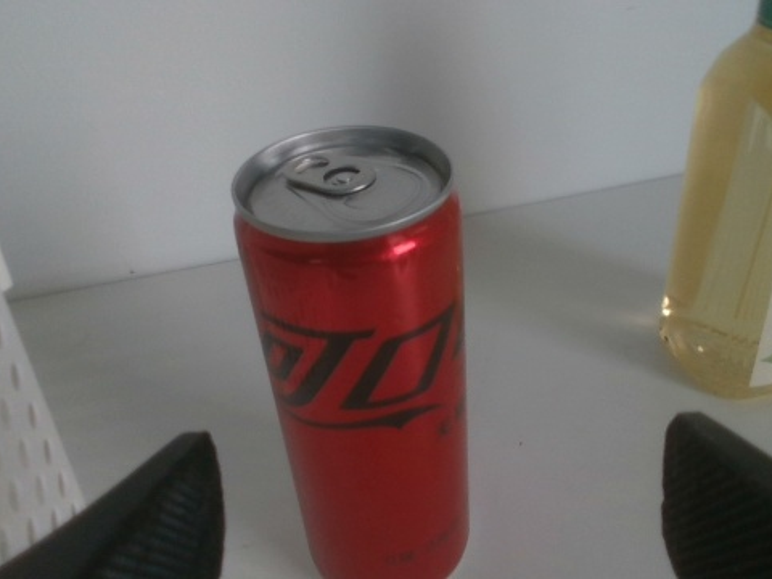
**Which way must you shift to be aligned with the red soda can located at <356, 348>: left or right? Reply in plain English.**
Horizontally, the red soda can located at <356, 348> is offset from the gripper to the left.

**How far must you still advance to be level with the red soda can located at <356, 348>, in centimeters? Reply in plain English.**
Along where the gripper points, the separation between its tips and the red soda can located at <356, 348> is 5.3 centimeters.

